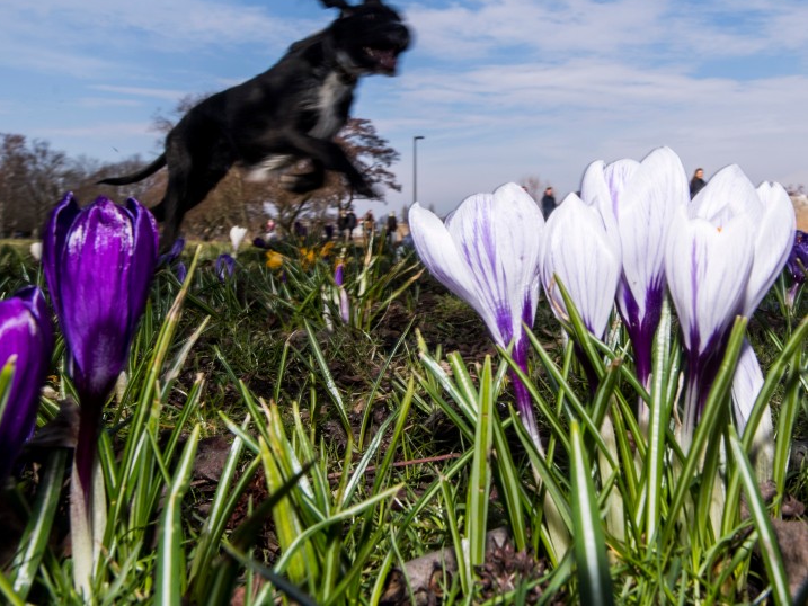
Looking at this photo, what's the depth of the white flower petal located at x=707, y=275? Tell me briefly.
Along the camera's viewing axis, the white flower petal located at x=707, y=275 is 29.2 cm out.
Looking at this photo, what's the depth of the white crocus flower located at x=762, y=275? Tell me briefly.
Along the camera's viewing axis, the white crocus flower located at x=762, y=275 is 29.8 cm out.
Looking at this photo, what's the depth of the purple crocus flower located at x=96, y=328? Tell me briefly.
Along the camera's viewing axis, the purple crocus flower located at x=96, y=328 is 28.8 cm out.
Looking at this photo, what's the depth of the green grass blade located at x=480, y=470? Tell me briefly.
Along the camera's viewing axis, the green grass blade located at x=480, y=470 is 31.4 cm out.
Looking at this photo, what's the depth of the spot at x=654, y=285? Tell me briefly.
Along the camera's viewing axis, the spot at x=654, y=285 is 31.7 cm out.
Looking at this photo, what's the depth of the spot at x=104, y=290? Tell me briefly.
Along the camera's viewing axis, the spot at x=104, y=290 is 28.7 cm out.
